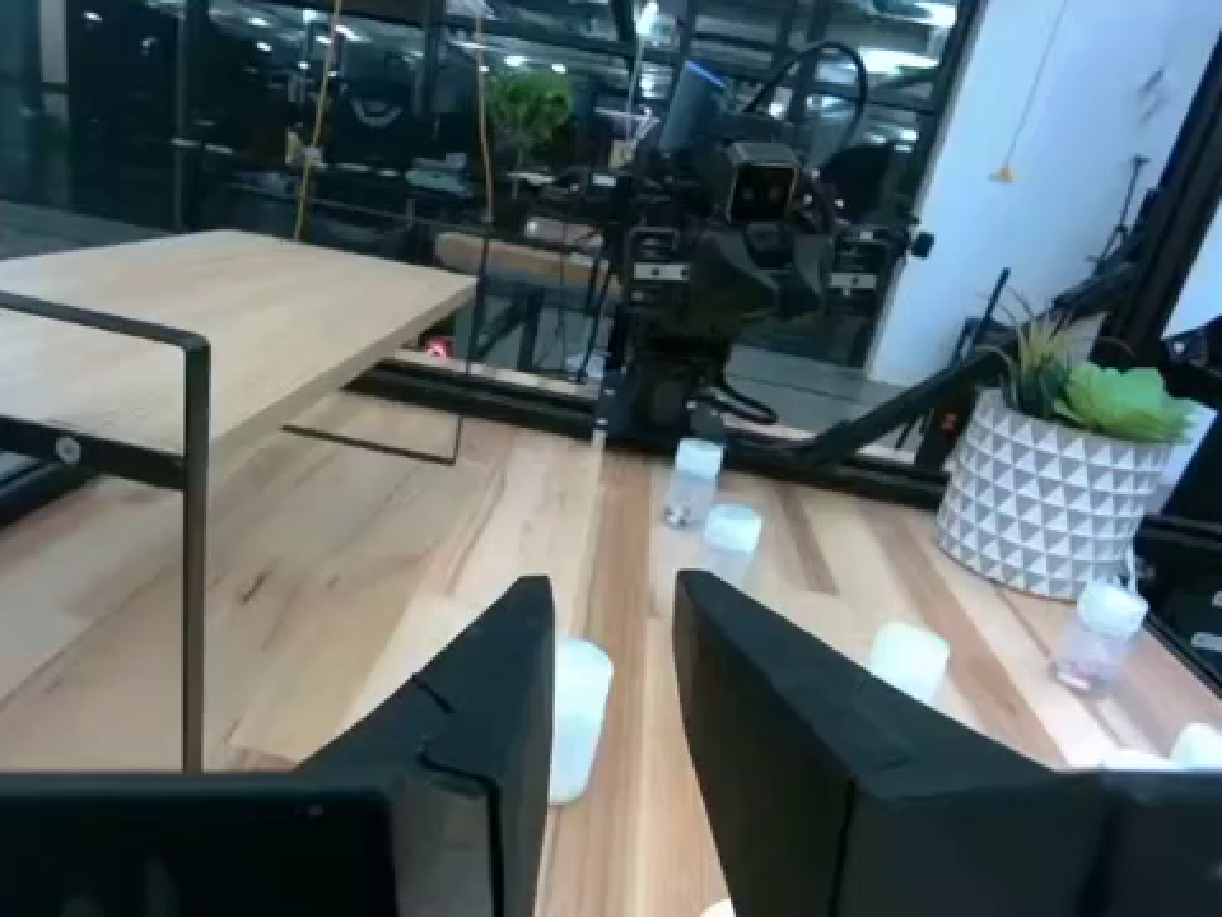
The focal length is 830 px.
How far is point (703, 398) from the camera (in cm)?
76.6
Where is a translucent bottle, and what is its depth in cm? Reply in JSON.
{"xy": [698, 457], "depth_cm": 61.1}
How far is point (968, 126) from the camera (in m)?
3.575
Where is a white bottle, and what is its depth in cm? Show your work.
Location: (1113, 610)
Endpoints: (1074, 685), (1122, 589)
Apparent size = sqrt((1122 - 1074)**2 + (685 - 589)**2) = 107 px
Actual size ~ 6.5 cm
Distance = focal length * actual size / apparent size = 830 * 6.5 / 107 = 50.4 cm
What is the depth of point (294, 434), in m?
0.663
